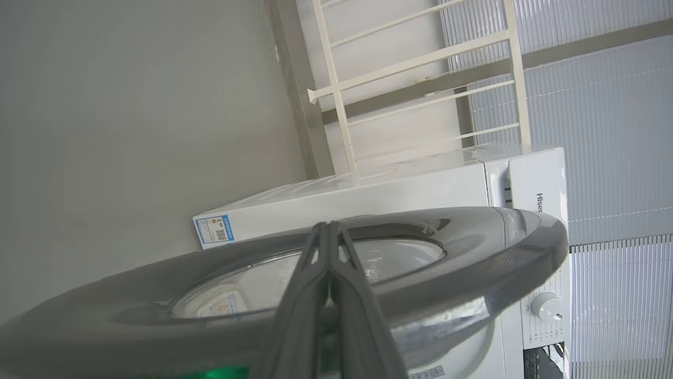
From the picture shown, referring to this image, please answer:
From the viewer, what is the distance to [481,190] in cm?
43.6

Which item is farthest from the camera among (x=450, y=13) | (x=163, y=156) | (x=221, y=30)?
(x=450, y=13)

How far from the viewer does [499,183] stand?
440 mm

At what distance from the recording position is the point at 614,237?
1140 millimetres

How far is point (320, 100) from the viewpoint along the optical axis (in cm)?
132.9

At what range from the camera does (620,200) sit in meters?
1.117

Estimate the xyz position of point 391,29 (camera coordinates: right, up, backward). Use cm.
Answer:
(26.4, 72.7, -117.5)

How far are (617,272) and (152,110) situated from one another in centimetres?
196.8

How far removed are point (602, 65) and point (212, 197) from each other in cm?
160.6

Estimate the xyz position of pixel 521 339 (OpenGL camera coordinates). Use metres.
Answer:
(0.350, -0.289, -0.464)

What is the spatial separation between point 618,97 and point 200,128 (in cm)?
164.1

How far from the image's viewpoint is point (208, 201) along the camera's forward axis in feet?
2.300

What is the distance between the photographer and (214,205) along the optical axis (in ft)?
2.349

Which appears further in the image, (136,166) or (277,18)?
(277,18)

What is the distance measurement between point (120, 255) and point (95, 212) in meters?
0.093

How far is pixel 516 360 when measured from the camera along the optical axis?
1.557 ft

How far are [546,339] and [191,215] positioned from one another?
31.57 inches

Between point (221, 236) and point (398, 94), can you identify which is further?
point (398, 94)

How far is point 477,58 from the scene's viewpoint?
1107 millimetres

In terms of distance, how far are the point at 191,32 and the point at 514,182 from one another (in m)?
0.891

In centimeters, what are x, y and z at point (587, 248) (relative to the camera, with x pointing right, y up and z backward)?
(120.6, -30.2, -117.2)

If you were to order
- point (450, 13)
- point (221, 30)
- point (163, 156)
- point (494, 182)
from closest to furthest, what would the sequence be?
point (494, 182), point (163, 156), point (221, 30), point (450, 13)
